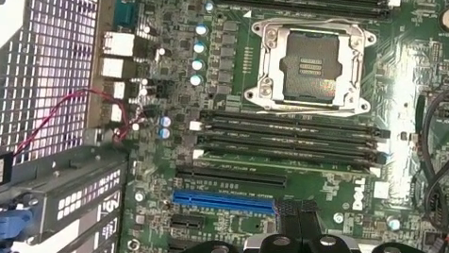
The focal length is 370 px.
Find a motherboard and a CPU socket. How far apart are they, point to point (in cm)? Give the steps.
Motherboard: pixel (272, 75), depth ≈ 30.6 cm
CPU socket: pixel (311, 60), depth ≈ 30.8 cm
Gap across the image ≈ 3.5 cm
Depth gap = 30.8 - 30.6 = 0.2 cm
Total distance = √(gap across the image² + depth gap²) = √(3.5² + 0.2²) = 3.5 cm
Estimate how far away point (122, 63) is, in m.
0.285
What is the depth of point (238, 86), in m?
0.311
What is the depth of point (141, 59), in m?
0.312
